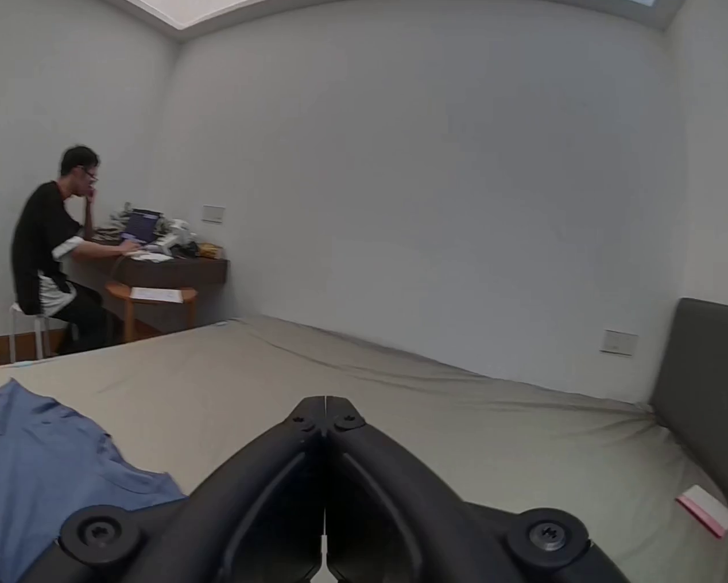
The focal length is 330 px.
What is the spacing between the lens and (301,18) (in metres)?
1.443

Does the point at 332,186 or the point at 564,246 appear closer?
the point at 564,246

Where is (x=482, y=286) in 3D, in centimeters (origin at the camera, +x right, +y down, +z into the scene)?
(50.5, -1.7, 133.4)

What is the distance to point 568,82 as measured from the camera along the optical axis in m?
1.091

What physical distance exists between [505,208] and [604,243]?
1.553 ft

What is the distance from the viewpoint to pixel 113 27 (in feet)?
3.991

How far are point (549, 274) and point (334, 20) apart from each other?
171.4cm

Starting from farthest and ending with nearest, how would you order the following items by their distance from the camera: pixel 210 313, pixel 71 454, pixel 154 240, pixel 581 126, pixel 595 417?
1. pixel 210 313
2. pixel 154 240
3. pixel 581 126
4. pixel 595 417
5. pixel 71 454

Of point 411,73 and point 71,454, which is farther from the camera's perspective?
point 411,73

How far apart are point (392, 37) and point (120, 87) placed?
181.3cm

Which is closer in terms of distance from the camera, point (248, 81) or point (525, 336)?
point (525, 336)

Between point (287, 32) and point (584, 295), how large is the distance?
2091 mm

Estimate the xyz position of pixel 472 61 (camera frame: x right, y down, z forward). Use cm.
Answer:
(54.2, -105.0, 121.8)

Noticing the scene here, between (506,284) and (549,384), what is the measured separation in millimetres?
489

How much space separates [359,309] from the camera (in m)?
1.521

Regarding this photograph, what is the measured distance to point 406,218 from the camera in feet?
4.624

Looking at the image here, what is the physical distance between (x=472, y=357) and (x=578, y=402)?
511 millimetres

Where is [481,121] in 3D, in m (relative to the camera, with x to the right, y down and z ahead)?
(0.537, -0.730, 1.253)

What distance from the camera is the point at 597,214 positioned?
1.139 meters

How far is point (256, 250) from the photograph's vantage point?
1683mm

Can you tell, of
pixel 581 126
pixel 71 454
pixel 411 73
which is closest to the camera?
pixel 71 454

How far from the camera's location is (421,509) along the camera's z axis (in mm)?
59

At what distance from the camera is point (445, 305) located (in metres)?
1.394
